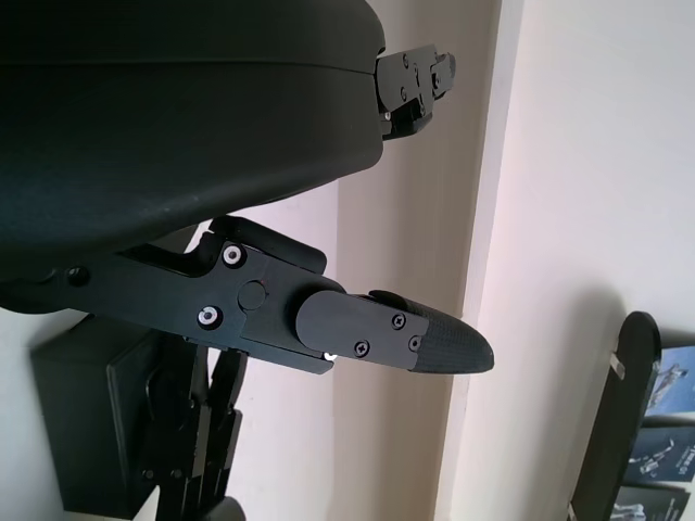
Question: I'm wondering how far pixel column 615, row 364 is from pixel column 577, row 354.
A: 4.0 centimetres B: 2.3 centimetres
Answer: A

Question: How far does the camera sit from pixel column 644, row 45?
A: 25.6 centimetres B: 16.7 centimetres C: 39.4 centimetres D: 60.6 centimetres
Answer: C

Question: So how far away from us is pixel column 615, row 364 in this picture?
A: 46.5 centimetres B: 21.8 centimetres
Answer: A

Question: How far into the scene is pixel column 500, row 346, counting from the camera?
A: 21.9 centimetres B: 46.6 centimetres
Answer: B

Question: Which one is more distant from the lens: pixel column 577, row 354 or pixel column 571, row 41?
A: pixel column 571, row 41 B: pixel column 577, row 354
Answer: B

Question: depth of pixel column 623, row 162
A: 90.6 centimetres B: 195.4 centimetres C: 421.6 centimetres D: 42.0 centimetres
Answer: D

